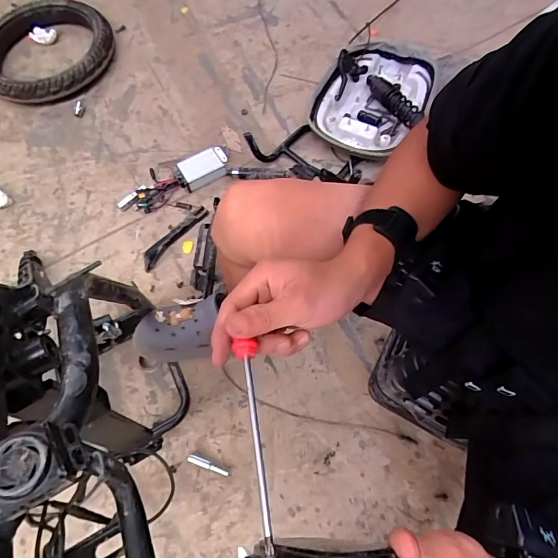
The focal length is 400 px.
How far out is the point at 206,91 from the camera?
113.0cm

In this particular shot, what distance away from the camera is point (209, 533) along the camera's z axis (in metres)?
0.71

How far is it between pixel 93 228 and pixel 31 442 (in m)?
0.76

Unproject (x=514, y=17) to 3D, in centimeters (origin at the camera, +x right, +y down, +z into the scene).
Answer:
(69.5, -77.1, 119.4)

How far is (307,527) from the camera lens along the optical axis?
2.315ft

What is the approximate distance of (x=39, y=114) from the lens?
111.0 centimetres

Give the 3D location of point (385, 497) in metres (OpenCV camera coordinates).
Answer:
(0.190, 0.390, 0.723)

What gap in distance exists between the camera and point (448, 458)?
2.425 ft

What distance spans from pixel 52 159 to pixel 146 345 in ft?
2.10

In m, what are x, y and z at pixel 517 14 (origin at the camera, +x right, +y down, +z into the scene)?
(0.705, -0.782, 1.196)

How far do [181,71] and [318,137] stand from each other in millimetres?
471

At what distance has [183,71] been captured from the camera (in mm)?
1174

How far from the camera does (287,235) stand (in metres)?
0.41

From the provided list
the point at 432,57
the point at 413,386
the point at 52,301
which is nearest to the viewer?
the point at 52,301

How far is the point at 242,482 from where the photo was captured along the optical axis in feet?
2.41

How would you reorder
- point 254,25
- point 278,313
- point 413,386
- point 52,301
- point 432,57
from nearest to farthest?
1. point 278,313
2. point 52,301
3. point 413,386
4. point 432,57
5. point 254,25

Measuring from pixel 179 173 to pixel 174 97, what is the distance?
12.41 inches

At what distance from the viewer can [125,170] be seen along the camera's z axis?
1.02 meters

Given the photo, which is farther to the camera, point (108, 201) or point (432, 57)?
point (432, 57)

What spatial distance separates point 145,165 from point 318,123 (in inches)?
17.73

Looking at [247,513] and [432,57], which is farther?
[432,57]

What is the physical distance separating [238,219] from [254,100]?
84.2 cm

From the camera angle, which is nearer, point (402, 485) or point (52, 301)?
point (52, 301)
